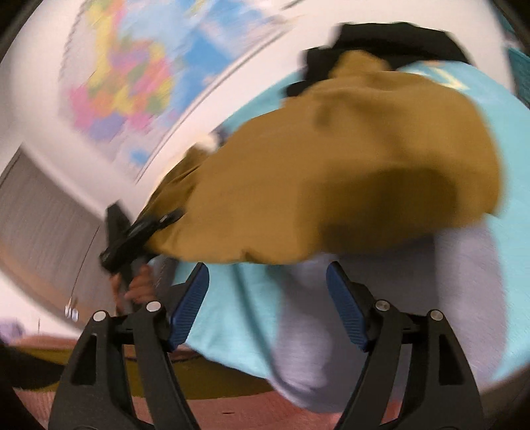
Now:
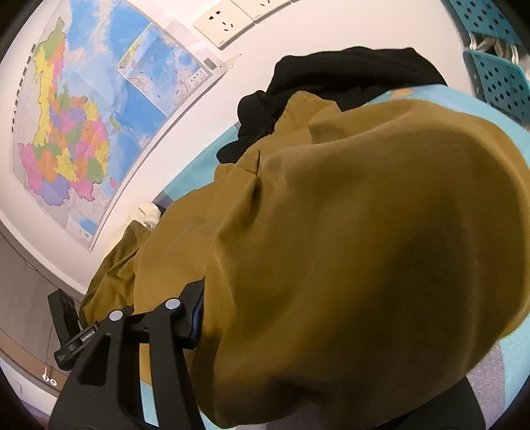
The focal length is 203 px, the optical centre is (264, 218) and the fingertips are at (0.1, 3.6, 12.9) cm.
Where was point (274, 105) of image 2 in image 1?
[334, 57]
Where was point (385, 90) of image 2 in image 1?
[419, 59]
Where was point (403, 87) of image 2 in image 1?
[433, 59]
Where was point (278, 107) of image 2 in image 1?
[334, 61]
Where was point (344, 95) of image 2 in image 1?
[387, 58]
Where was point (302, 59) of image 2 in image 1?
[356, 27]
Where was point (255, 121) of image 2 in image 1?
[316, 69]
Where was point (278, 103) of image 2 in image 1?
[336, 56]
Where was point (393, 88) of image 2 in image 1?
[425, 59]
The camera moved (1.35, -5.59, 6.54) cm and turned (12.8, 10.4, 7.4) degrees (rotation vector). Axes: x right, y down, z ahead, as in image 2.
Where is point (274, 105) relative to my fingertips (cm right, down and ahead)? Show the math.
In image 1: (334, 57)
Lens distortion: too large to triangulate
Depth ≈ 24.5 cm
Right of the camera ≈ 1.3 cm
Down from the camera ≈ -15.4 cm
Offset = (right, down, depth) − fingertips = (1.3, -15.4, 24.5) − (0.1, 3.6, 12.9) = (1.2, -19.0, 11.6) cm
Is that point where the fingertips would close? no
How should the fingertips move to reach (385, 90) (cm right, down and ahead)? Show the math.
In image 1: (419, 59)
Lens distortion: too large to triangulate
Depth ≈ 17.9 cm
Right of the camera ≈ 14.8 cm
Down from the camera ≈ -15.7 cm
Offset = (right, down, depth) − fingertips = (14.8, -15.7, 17.9) − (0.1, 3.6, 12.9) = (14.7, -19.3, 5.0) cm
Is that point where the fingertips would close? no
